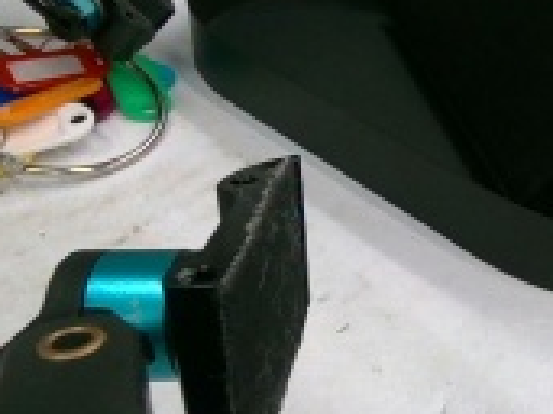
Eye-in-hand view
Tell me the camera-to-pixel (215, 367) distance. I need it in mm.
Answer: 82 millimetres
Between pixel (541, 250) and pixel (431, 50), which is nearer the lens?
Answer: pixel (541, 250)
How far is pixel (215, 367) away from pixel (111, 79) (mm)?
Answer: 267 millimetres
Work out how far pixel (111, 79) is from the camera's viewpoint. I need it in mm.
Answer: 331 millimetres
